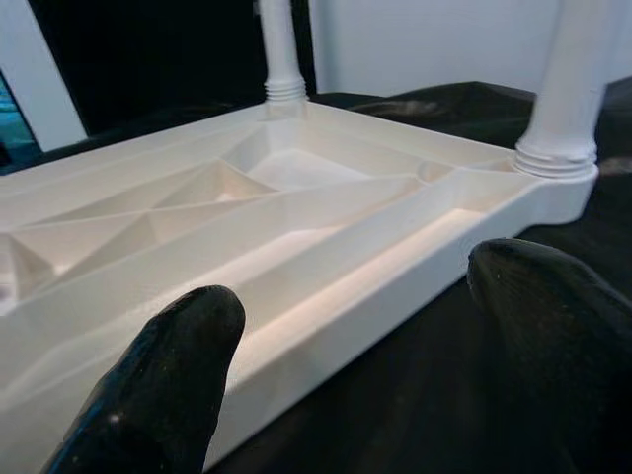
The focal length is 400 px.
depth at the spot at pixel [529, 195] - 24.2 cm.
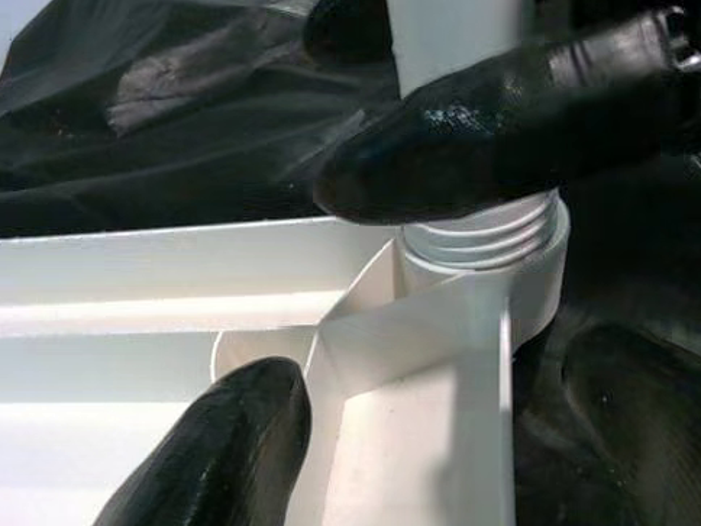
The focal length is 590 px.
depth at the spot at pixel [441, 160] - 10.3 cm.
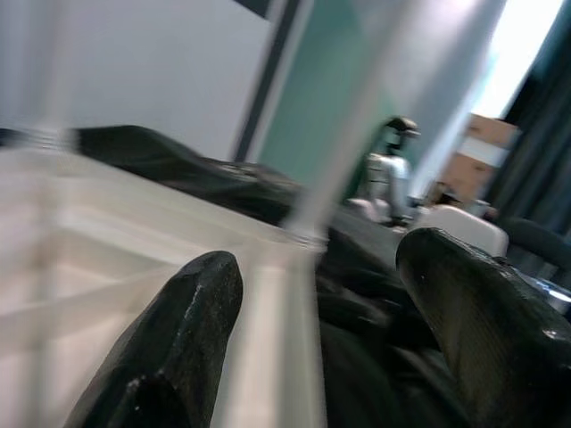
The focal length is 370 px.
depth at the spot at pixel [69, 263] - 25.8 cm.
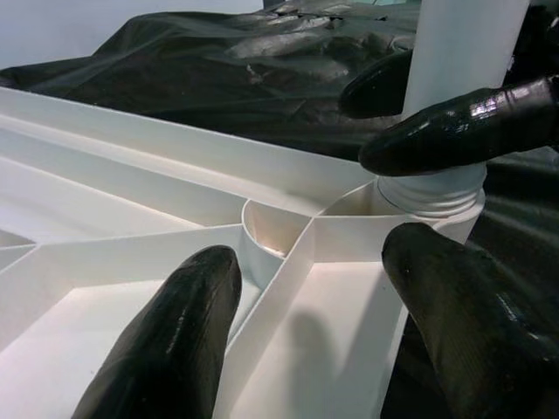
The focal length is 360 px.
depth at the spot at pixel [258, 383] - 12.8 cm.
